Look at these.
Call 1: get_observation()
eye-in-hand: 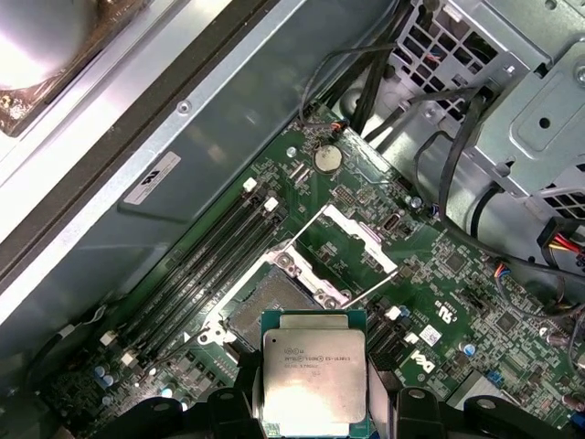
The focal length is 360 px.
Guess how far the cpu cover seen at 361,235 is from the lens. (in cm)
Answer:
Roughly 27.0 cm from the viewpoint.
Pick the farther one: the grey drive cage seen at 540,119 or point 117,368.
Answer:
Point 117,368, it's more distant.
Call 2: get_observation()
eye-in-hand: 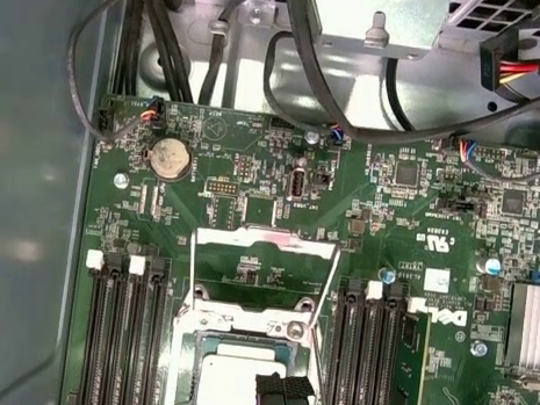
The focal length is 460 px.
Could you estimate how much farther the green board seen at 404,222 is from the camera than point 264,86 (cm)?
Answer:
The green board seen at 404,222 is farther by 5.1 cm.
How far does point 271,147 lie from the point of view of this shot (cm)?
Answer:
Estimated at 23.9 cm.
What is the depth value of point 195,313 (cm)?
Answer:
The camera is 22.7 cm from point 195,313.
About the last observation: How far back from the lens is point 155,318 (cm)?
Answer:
The camera is 22.8 cm from point 155,318.
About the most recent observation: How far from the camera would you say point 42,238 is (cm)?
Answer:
I'd say 19.0 cm.
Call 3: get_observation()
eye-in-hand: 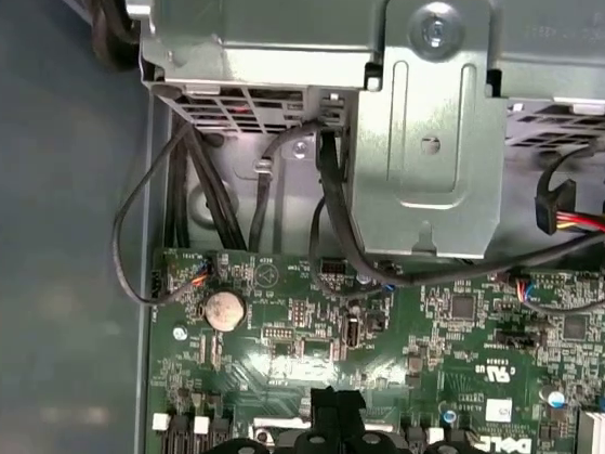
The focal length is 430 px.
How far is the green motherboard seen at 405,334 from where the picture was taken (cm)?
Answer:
The depth is 22.2 cm.
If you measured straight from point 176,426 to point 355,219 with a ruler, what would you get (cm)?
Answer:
approx 14.6 cm
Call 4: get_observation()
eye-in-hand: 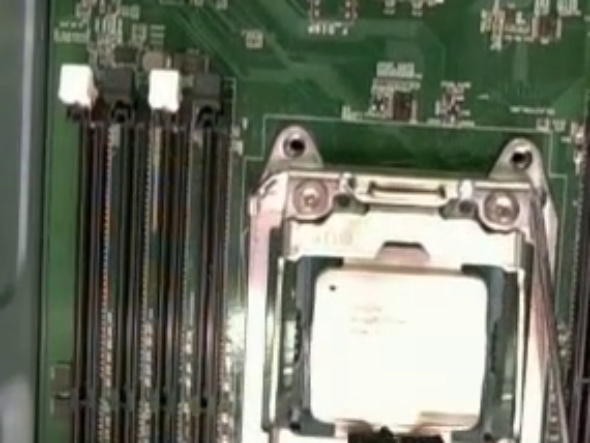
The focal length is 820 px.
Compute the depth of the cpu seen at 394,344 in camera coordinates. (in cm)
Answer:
Somewhere near 20.0 cm.
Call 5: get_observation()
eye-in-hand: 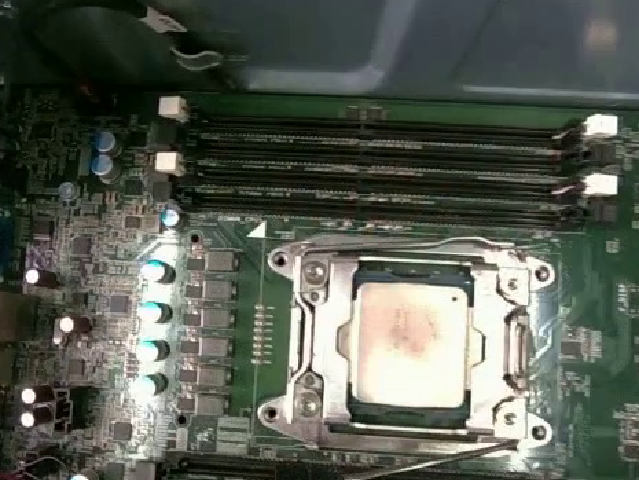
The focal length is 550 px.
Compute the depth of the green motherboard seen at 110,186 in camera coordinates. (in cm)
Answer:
Close to 20.1 cm.
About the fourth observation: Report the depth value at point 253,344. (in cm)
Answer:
I'd say 21.0 cm.
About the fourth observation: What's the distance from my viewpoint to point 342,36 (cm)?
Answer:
Depth: 19.8 cm.
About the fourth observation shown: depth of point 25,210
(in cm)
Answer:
Approximately 20.4 cm.
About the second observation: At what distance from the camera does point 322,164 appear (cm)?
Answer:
That's 24.1 cm.
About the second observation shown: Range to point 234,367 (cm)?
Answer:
Maybe 22.3 cm.
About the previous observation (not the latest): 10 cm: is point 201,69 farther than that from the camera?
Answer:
yes
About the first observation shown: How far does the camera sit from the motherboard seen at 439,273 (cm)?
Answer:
26.9 cm from the camera.
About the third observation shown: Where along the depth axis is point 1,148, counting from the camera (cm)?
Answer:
The depth is 11.4 cm.
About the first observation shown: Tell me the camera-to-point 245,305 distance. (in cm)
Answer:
I'd say 26.6 cm.
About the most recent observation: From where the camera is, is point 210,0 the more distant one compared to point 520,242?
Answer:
no
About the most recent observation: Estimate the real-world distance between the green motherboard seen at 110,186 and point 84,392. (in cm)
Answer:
roughly 7.7 cm
